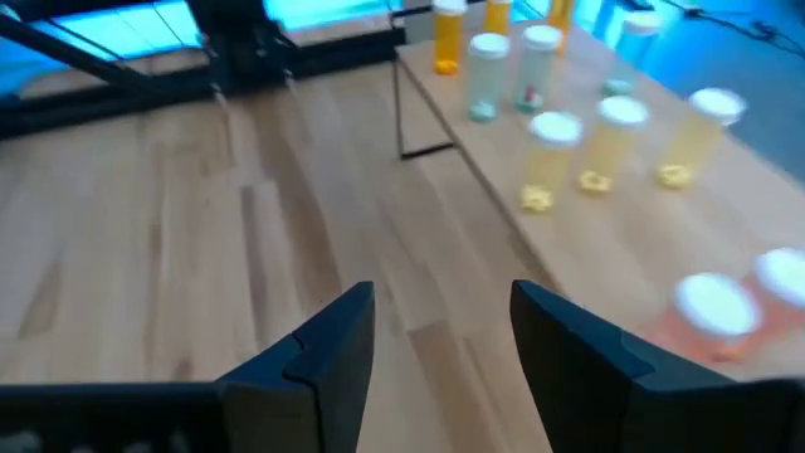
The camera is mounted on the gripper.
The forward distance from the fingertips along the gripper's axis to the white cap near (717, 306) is 3.7 cm.
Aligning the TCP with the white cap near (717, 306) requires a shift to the right.
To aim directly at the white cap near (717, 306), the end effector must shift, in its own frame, down.
